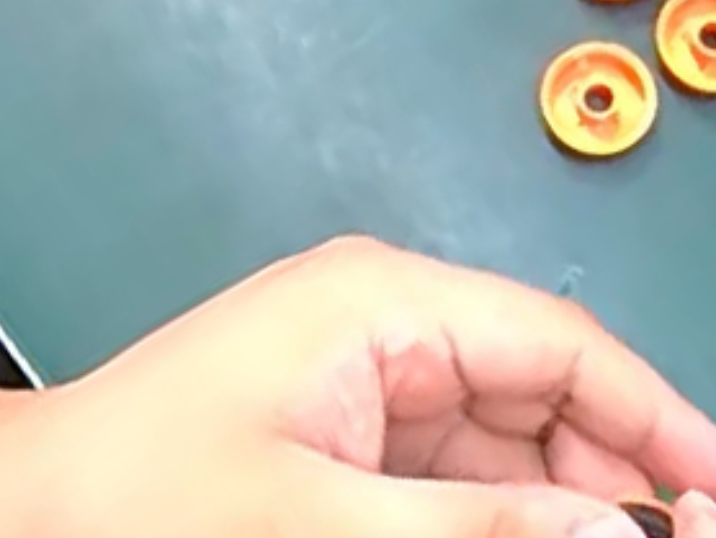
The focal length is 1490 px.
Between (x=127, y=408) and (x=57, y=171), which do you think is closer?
(x=127, y=408)

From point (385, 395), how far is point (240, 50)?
0.376 feet

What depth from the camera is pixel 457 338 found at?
10.46 inches

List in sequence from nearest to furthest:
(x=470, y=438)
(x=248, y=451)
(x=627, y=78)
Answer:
(x=248, y=451) → (x=470, y=438) → (x=627, y=78)

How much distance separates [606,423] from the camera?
275mm

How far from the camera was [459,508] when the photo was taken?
0.847 feet

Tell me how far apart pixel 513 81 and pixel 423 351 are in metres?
0.103

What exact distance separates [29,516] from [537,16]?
163 millimetres

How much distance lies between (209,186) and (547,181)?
3.07 inches

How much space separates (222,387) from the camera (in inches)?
10.56

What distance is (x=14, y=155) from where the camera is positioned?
0.350 m

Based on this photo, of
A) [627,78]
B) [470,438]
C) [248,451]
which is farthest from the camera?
[627,78]

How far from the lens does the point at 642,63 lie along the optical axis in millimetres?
335

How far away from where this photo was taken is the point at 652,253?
336 millimetres

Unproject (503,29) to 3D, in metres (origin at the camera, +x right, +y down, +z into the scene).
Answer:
(0.034, -0.057, 0.349)

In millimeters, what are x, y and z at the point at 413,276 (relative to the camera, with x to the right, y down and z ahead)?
(10, 1, 268)

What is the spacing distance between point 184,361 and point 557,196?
0.106 meters

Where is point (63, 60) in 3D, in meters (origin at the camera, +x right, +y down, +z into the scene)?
(-0.069, -0.049, 0.353)

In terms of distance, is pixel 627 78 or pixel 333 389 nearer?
pixel 333 389

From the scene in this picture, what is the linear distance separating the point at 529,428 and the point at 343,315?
1.97 inches

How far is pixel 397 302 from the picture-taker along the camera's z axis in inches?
10.44

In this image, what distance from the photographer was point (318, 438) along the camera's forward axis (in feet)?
0.857

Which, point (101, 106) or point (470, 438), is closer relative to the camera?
point (470, 438)
